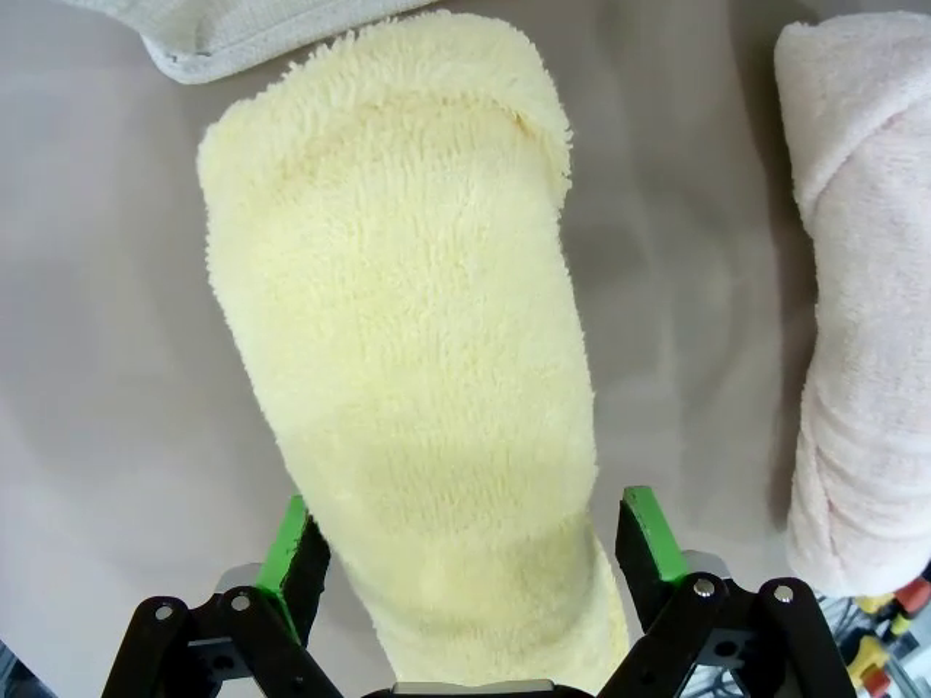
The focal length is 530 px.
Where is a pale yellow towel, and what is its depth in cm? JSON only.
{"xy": [408, 364], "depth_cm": 9.1}
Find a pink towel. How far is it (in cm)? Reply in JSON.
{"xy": [857, 333], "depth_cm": 12.2}
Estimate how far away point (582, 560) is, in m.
0.117
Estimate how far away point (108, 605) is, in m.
0.193
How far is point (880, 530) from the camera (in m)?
0.133
